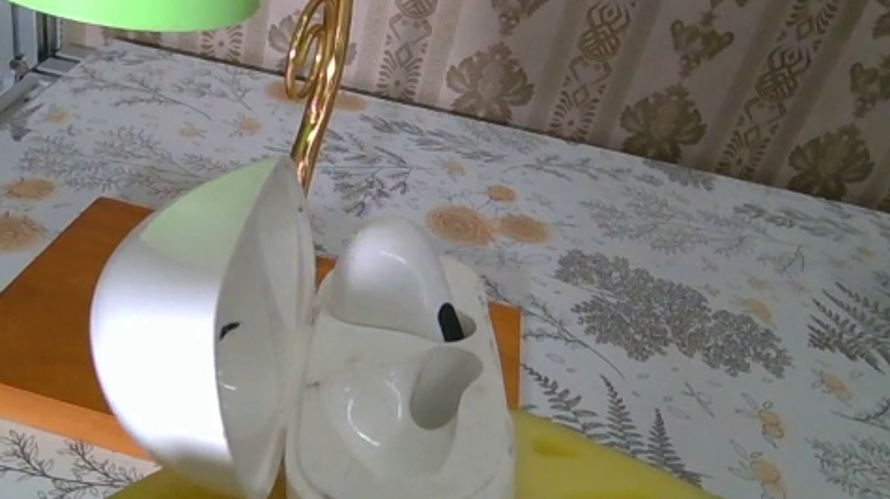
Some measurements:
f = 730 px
The white charging case sits 6 cm from the camera.
The physical width of the lid comes out to 2 cm.
The range from the camera to the lid is 6 cm.
